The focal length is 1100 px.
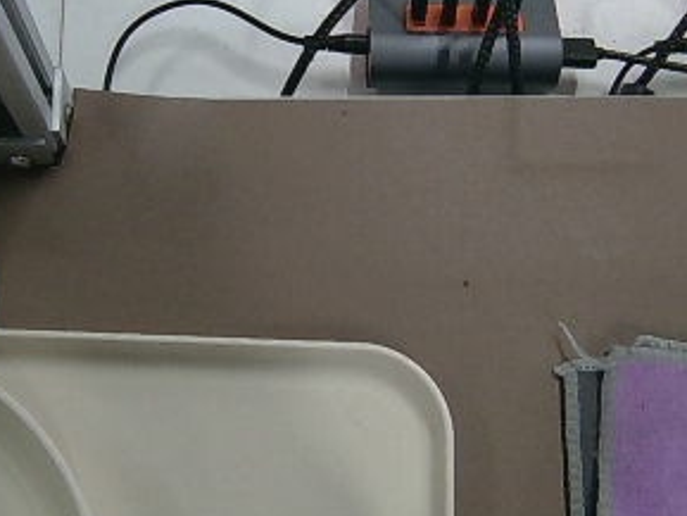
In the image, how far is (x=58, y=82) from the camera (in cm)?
40.8

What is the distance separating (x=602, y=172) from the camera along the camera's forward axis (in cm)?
44.1

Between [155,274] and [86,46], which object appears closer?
[155,274]

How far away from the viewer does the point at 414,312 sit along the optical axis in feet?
1.378

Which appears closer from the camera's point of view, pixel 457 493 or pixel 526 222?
pixel 457 493

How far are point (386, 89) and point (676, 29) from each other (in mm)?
143

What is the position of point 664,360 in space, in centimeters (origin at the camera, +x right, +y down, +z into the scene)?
(11.9, 3.8, 40.9)

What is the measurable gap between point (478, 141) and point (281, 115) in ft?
0.261

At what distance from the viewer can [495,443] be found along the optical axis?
40.8 cm

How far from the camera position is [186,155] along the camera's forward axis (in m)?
0.432

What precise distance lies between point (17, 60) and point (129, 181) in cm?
8.6

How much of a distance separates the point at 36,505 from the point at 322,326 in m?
0.121

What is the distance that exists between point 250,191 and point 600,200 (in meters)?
0.138

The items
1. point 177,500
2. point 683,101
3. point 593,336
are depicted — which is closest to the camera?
point 177,500

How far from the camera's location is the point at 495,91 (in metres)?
0.533

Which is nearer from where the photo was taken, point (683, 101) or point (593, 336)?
point (593, 336)

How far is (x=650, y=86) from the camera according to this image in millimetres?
553

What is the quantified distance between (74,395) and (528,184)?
193 millimetres

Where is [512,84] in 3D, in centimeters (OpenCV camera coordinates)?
(7.5, -7.7, 49.0)

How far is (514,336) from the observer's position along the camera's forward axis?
1.377ft

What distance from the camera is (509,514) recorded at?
400 millimetres

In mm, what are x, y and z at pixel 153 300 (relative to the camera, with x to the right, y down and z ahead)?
(-72, 16, 414)

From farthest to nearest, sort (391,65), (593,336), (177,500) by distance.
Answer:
(391,65) > (593,336) > (177,500)
